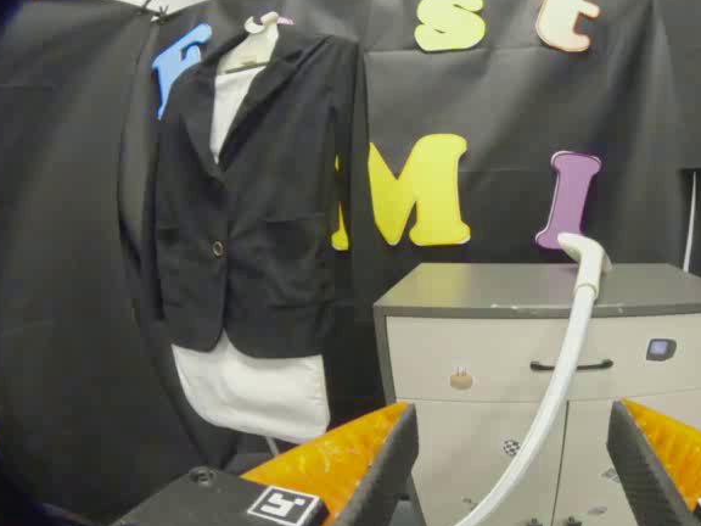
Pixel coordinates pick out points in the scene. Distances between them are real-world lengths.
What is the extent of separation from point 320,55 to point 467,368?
64.9 cm

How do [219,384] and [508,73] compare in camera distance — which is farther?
[508,73]

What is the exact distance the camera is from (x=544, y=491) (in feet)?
1.614

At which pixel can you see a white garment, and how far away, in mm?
(254,393), 619 mm

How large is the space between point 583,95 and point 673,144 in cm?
29.3

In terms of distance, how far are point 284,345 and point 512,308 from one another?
0.353 m

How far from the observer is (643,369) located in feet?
1.288

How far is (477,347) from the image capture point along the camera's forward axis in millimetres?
477

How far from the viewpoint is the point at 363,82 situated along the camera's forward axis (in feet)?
2.164

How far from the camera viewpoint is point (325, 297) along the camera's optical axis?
616mm

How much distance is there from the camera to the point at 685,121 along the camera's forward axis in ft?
2.186

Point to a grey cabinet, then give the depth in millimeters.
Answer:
[484, 435], 508 millimeters

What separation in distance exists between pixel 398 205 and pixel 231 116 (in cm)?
49.0

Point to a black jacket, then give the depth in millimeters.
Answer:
(254,202), 620 millimeters

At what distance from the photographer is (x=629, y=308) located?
386 mm

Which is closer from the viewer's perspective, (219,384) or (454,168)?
(219,384)

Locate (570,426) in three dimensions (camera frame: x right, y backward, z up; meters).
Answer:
(0.289, -0.454, -0.280)

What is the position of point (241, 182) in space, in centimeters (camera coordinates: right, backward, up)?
(-19.7, -64.1, 14.8)

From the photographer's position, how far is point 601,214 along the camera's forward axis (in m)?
0.864

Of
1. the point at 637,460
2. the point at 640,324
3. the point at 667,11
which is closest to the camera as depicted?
the point at 637,460
